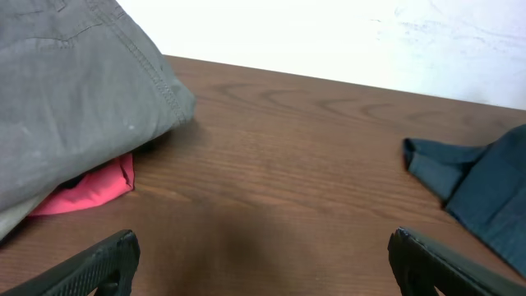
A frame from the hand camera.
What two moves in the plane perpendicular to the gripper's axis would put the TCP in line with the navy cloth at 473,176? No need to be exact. 0.32 m right, then 0.14 m down
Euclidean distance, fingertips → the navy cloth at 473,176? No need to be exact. 0.45 m
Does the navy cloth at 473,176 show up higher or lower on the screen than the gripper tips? higher
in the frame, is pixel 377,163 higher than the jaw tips yes
